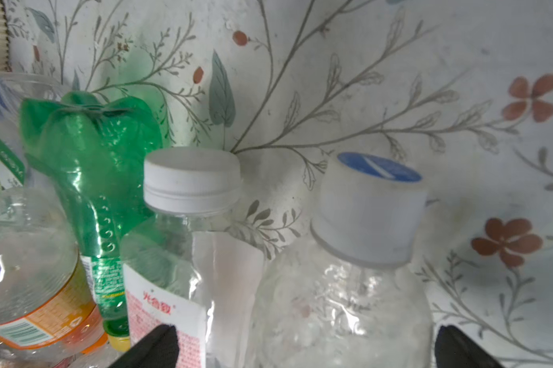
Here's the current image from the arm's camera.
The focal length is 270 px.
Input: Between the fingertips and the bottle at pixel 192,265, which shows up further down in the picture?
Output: the fingertips
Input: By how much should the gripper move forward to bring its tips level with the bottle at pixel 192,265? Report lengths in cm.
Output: 2.9
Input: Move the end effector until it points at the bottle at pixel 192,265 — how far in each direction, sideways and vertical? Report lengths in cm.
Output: 4.9 to the left, 0.7 up
